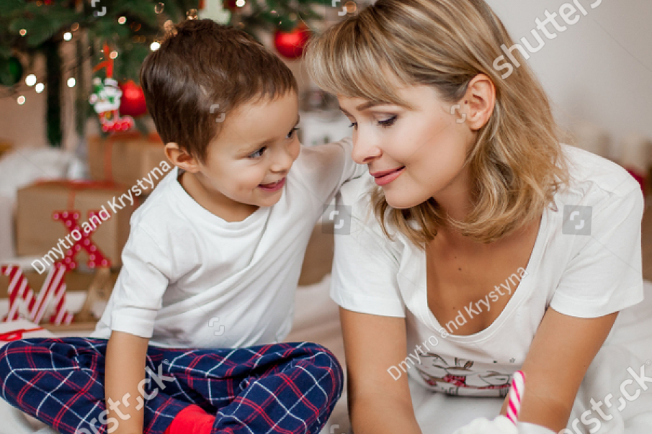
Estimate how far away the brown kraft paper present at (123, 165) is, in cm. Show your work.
Edge pixels: (88, 167), (169, 167)
Physical span ~ 19.5 cm
Span in the image = 169 - 88 = 81 px
Focal length ~ 930 px
Distance from the camera = focal length * physical span / span in the image = 930 * 19.5 / 81 = 223.9 cm
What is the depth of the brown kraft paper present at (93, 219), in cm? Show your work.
Edge pixels: (16, 202), (140, 201)
Physical span ~ 27.4 cm
Span in the image = sqrt((140 - 16)**2 + (202 - 201)**2) = 124 px
Distance from the camera = focal length * physical span / span in the image = 930 * 27.4 / 124 = 205.5 cm
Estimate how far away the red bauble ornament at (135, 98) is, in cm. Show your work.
Edge pixels: (132, 80), (132, 116)
Physical span ~ 7.6 cm
Span in the image = 116 - 80 = 36 px
Distance from the camera = focal length * physical span / span in the image = 930 * 7.6 / 36 = 196.3 cm
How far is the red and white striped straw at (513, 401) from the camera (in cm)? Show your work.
Edge pixels: (520, 370), (510, 421)
Physical span ~ 4.3 cm
Span in the image = sqrt((520 - 510)**2 + (421 - 370)**2) = 52 px
Distance from the camera = focal length * physical span / span in the image = 930 * 4.3 / 52 = 76.9 cm
